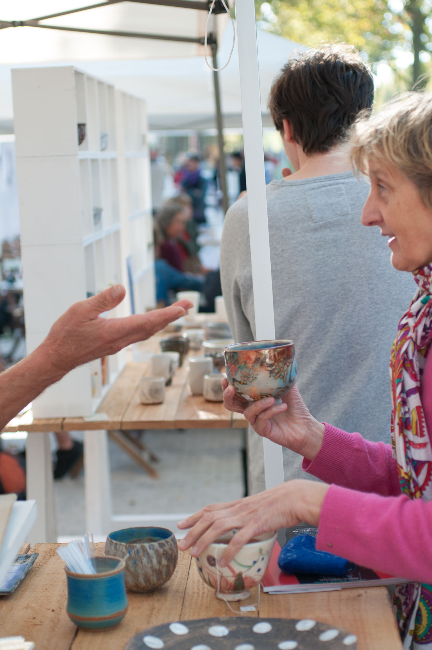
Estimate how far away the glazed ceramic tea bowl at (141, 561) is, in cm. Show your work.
Edge pixels: (104, 553), (178, 553)
Physical span ≈ 10.6 cm
Apparent span = 178 - 104 = 74 px
Focal length ≈ 1360 px
Distance = focal length * physical span / apparent span = 1360 * 10.6 / 74 = 194.8 cm
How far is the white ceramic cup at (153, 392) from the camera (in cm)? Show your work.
Edge pixels: (152, 377), (152, 404)
Physical span ≈ 6.7 cm
Apparent span = 404 - 377 = 27 px
Distance = focal length * physical span / apparent span = 1360 * 6.7 / 27 = 337.5 cm
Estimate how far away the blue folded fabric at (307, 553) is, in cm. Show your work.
Edge pixels: (278, 558), (349, 562)
Physical span ≈ 10.5 cm
Apparent span = sqrt((349 - 278)^2 + (562 - 558)^2) = 71 px
Distance = focal length * physical span / apparent span = 1360 * 10.5 / 71 = 201.1 cm
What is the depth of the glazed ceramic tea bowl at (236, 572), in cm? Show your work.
Edge pixels: (195, 560), (270, 560)
Physical span ≈ 10.4 cm
Apparent span = 270 - 195 = 75 px
Distance = focal length * physical span / apparent span = 1360 * 10.4 / 75 = 188.6 cm
